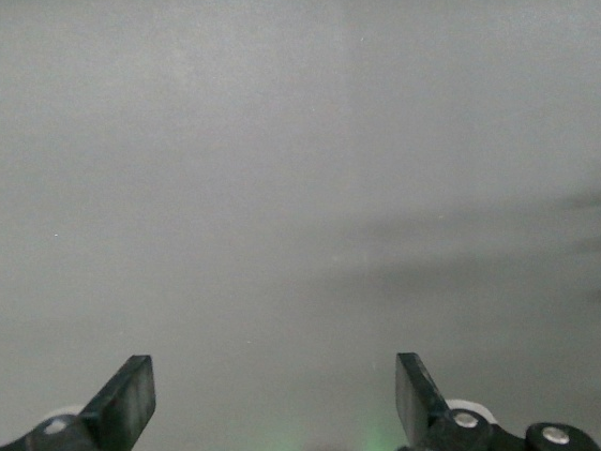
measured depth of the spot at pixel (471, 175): 22.1 in
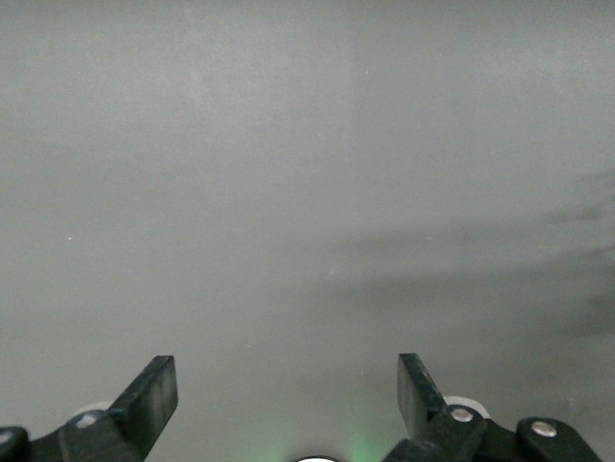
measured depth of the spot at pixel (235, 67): 20.5 in
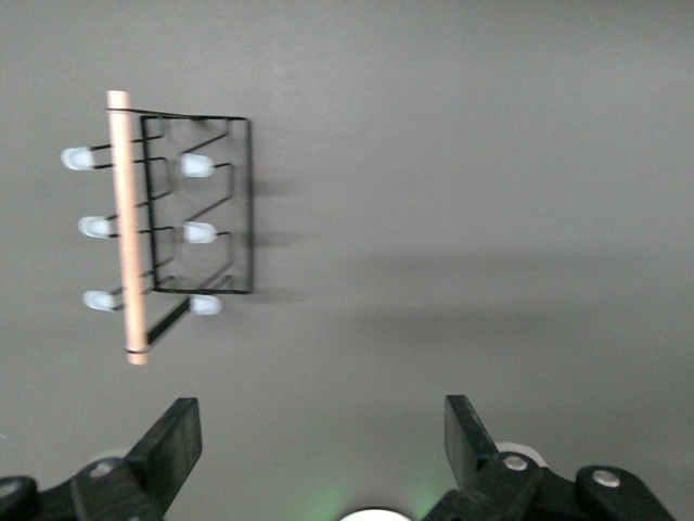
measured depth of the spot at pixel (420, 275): 22.1 in
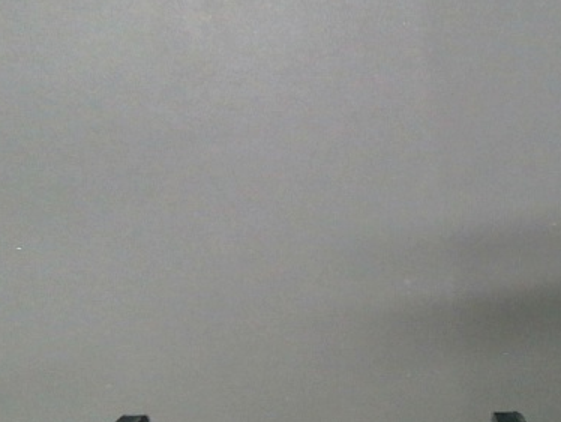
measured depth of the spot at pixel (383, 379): 23.9 in
